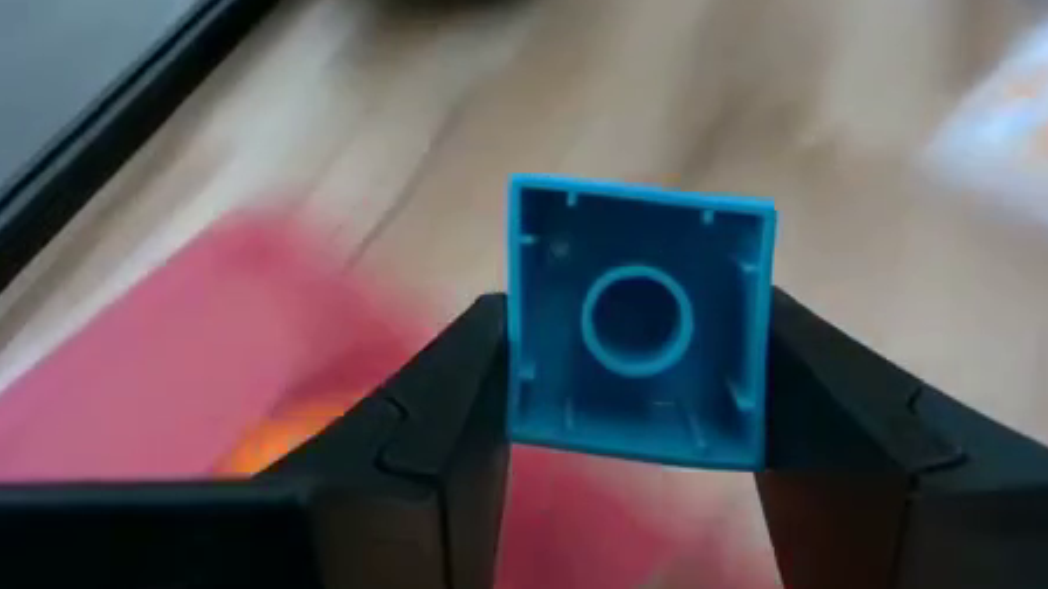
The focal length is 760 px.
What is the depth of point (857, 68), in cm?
30.6
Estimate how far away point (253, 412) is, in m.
0.237
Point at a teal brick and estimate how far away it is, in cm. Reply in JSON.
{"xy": [642, 323], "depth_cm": 8.9}
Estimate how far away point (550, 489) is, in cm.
21.2
